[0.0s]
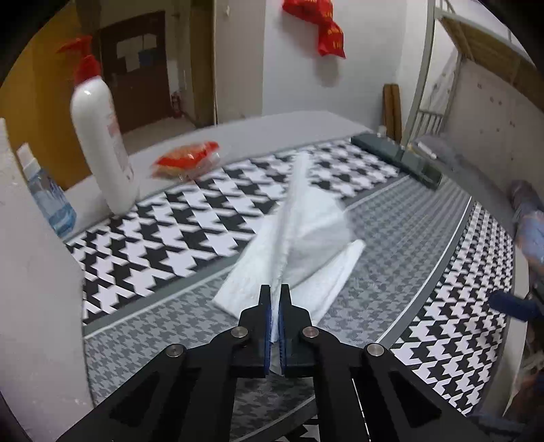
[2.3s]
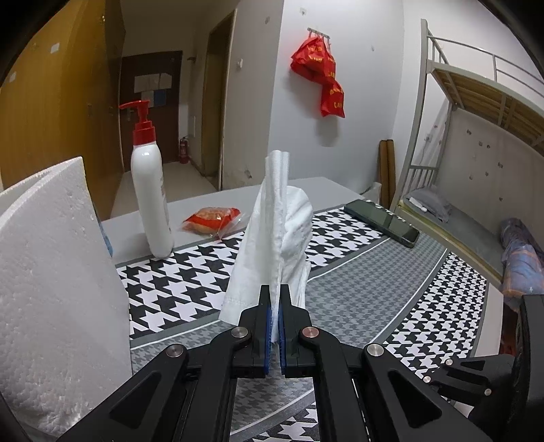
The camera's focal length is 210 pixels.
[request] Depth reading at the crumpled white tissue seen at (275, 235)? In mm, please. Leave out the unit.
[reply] 110
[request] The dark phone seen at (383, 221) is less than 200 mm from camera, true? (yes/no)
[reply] No
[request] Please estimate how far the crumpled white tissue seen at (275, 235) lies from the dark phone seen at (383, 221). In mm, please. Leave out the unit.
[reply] 339
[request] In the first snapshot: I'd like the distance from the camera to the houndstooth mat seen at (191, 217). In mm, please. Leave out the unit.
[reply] 181
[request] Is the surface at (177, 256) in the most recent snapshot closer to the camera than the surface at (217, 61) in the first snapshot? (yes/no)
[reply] Yes
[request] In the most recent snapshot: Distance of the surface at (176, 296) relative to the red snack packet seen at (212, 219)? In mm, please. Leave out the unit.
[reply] 131
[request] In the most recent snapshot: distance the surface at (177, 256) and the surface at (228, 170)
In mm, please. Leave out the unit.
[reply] 1784
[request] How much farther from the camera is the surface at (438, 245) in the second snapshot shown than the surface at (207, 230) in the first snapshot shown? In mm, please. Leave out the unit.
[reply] 171
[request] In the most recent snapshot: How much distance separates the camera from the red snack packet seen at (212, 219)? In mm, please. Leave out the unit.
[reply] 298
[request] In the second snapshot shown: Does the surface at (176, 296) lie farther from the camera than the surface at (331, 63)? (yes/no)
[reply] No
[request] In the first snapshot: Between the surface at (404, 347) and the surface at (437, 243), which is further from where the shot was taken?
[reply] surface at (437, 243)
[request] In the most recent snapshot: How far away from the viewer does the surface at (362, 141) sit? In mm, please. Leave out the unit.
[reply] 1689
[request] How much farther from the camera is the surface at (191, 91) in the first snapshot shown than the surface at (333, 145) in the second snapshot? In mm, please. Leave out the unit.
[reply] 486
